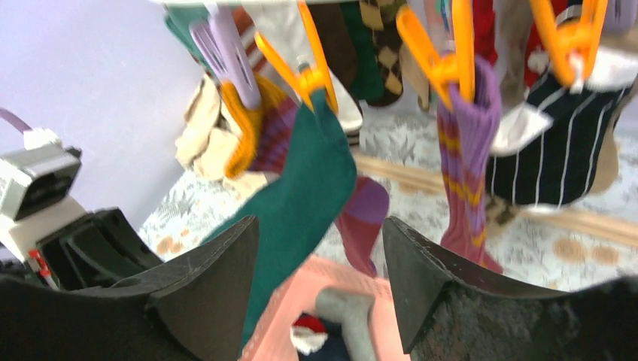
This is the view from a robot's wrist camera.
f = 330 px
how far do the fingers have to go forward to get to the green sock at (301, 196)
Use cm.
Along where the gripper points, the separation between its tips and the green sock at (301, 196) is 4.1 cm.
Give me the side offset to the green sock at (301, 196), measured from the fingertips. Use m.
The off-center distance of the green sock at (301, 196) from the gripper centerline is 0.012 m left.
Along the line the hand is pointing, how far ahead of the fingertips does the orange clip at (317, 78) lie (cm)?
The gripper's remaining advance to be level with the orange clip at (317, 78) is 7.6 cm.
